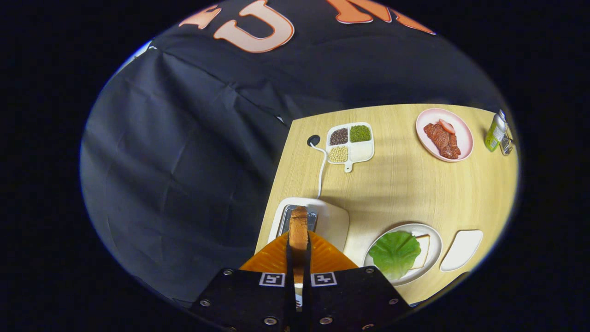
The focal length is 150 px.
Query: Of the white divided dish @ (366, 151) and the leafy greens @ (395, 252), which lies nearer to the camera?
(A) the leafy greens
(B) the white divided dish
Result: (A)
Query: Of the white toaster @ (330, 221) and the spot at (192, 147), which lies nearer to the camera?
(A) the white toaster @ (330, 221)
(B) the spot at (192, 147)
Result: (A)
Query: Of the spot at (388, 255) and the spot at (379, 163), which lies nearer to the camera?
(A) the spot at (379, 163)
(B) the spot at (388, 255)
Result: (B)
